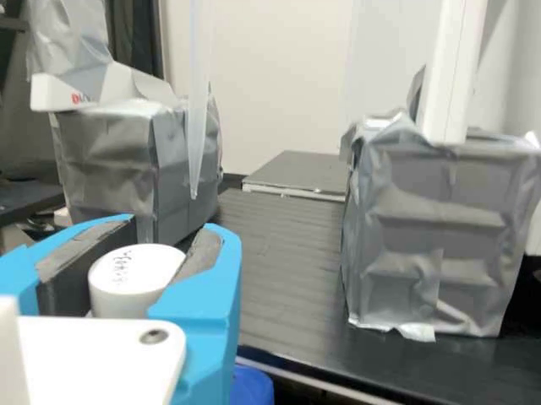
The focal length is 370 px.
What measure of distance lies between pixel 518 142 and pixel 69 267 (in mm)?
206

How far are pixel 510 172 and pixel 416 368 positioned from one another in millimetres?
112

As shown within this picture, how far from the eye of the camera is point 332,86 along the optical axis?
100.2cm

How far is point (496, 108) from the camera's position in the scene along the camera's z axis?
248mm

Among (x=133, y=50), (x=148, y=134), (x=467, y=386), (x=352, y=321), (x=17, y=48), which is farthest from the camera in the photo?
(x=133, y=50)

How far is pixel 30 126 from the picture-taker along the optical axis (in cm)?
105.8

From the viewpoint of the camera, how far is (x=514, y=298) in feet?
0.807

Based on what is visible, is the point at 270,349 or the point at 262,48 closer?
the point at 270,349

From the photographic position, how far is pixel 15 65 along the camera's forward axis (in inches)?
38.87

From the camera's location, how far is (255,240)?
1.099 ft

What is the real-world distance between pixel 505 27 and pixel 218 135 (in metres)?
0.245

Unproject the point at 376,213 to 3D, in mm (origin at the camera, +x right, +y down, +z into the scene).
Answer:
(57, 7, 204)

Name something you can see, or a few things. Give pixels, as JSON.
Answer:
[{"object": "white round cap", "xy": [136, 274]}]

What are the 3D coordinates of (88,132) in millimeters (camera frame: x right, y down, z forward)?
(-140, -53, 281)

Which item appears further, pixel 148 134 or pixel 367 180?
pixel 148 134

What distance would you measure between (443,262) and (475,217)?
0.031m

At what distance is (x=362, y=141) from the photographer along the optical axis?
20.5cm

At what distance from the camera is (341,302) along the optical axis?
248 mm
